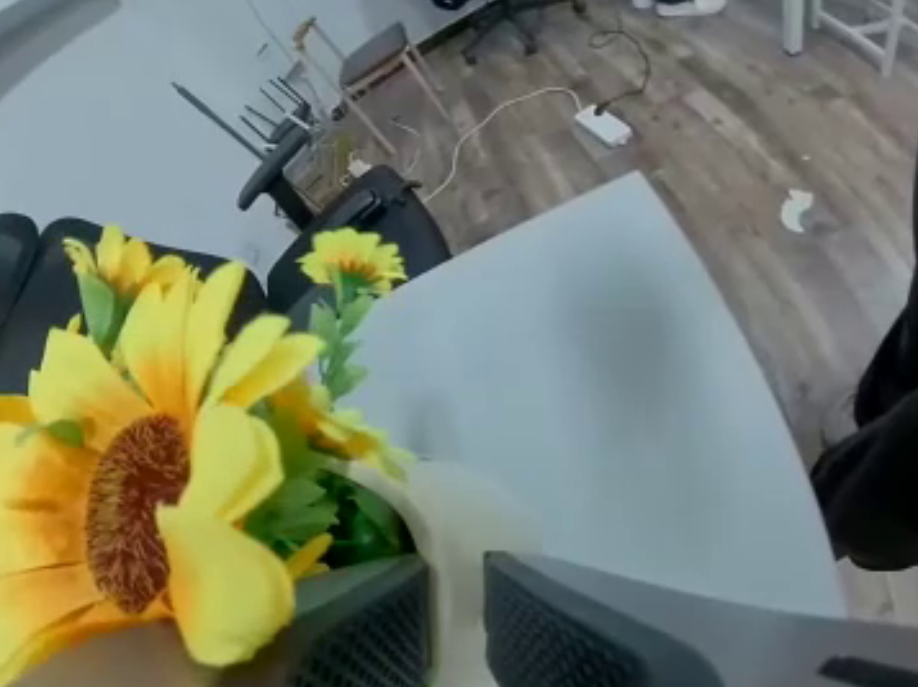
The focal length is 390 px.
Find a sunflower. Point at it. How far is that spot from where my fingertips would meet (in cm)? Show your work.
Where the fingertips would meet: pixel (482, 553), depth ≈ 11.0 cm
Sunflower: pixel (348, 261), depth ≈ 13.3 cm
Forward = object depth − fingertip depth = 13.3 − 11.0 = 2.3 cm
Right of the fingertips ≈ -4.6 cm
Down from the fingertips ≈ -9.5 cm
Total distance = √(forward² + right² + down²) = √(2.3² + (-4.6)² + (-9.5)²) = 10.8 cm
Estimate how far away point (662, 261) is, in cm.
15.7
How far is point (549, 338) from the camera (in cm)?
17.4
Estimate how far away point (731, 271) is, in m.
0.82
